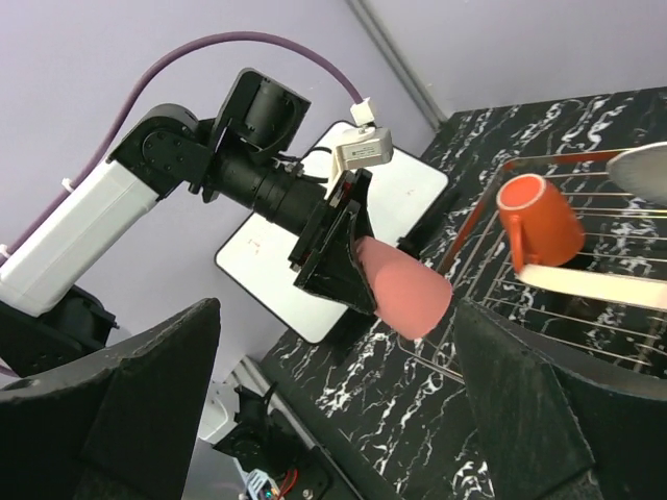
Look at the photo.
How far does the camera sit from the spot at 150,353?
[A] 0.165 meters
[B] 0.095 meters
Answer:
B
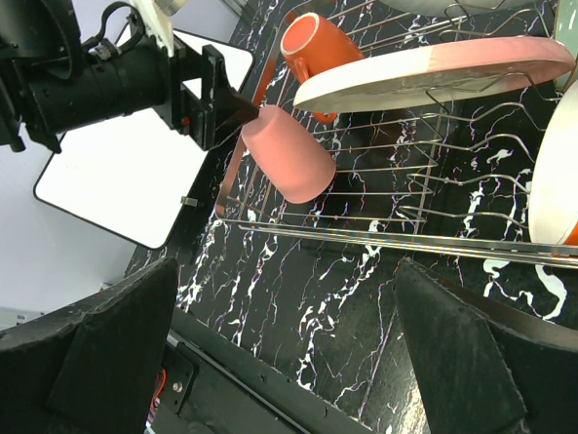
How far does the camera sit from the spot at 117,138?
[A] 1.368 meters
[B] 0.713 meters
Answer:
B
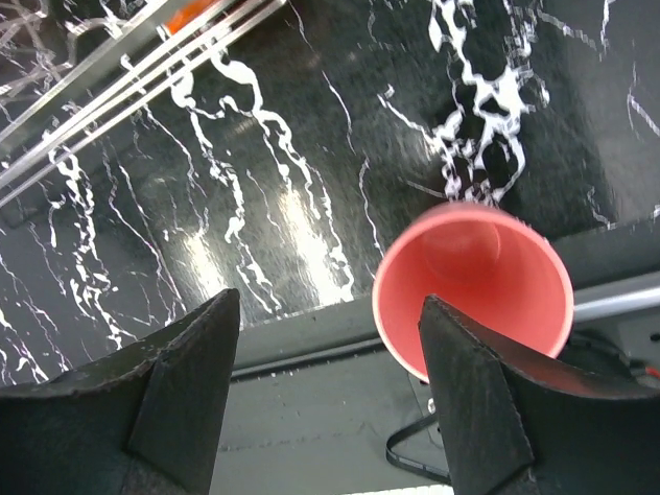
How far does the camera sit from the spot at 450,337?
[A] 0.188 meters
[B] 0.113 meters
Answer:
B
